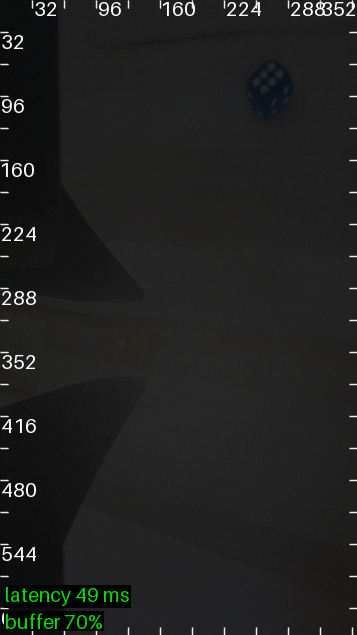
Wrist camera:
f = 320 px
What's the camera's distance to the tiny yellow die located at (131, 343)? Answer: About 14.8 centimeters from the camera.
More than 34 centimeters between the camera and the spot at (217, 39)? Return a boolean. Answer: false
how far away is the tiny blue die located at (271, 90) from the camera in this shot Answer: Estimated at 12.4 centimeters.
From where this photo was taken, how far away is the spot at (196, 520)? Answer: About 14.1 centimeters.
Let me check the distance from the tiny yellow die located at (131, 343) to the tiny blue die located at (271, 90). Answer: Looks like 11.6 centimeters.
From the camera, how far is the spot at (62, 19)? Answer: Roughly 16.6 centimeters from the viewpoint.
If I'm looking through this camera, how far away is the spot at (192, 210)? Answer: Somewhere near 14.4 centimeters.
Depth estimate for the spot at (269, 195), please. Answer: 13.5 centimeters or so.
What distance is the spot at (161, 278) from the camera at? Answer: About 14.8 centimeters from the camera.
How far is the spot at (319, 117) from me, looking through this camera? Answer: Maybe 12.9 centimeters.
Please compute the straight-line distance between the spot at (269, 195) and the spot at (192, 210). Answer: Looks like 3.4 centimeters.
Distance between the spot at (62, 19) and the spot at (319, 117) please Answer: Looks like 14.1 centimeters.
